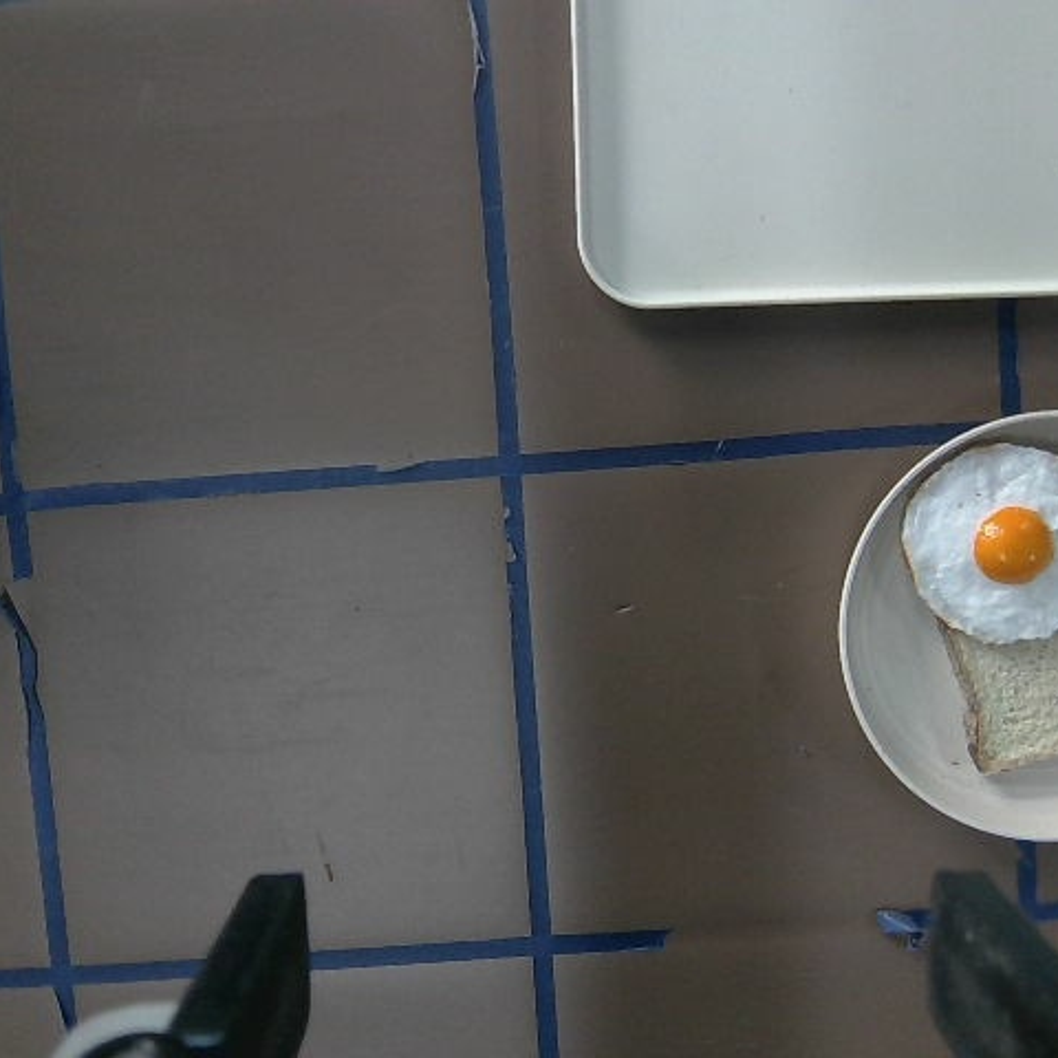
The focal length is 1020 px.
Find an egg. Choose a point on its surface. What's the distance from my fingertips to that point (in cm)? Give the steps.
Where the fingertips would meet: at (609, 899), depth ≈ 16.0 cm
Egg: at (1001, 527), depth ≈ 45.4 cm
Forward = object depth − fingertip depth = 45.4 − 16.0 = 29.4 cm
Right of the fingertips ≈ 19.7 cm
Down from the fingertips ≈ -6.0 cm
Distance = √(forward² + right² + down²) = √(29.4² + 19.7² + (-6.0)²) = 35.9 cm
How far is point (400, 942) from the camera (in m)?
0.51
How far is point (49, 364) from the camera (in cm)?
48.8
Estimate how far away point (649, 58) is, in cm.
47.5
